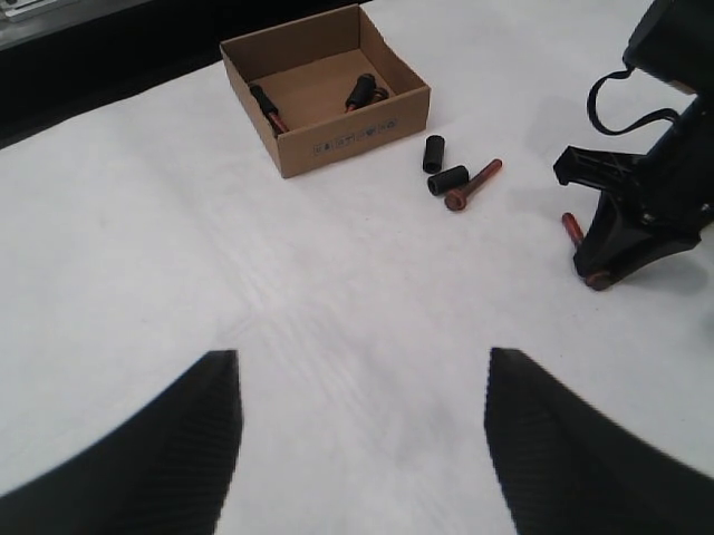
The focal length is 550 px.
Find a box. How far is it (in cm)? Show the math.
Pixel: (347, 140)
Opposite edges: (247, 113), (402, 60)
Span in pixels = √((402 − 247)² + (113 − 60)²) = 164 px
Real span ≈ 16.0 cm
Depth = focal length × real span ÷ span in pixels = 550 × 16.0 ÷ 164 = 53.7 cm
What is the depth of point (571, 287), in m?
0.44
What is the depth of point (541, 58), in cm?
60.3
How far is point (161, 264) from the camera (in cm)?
45.6
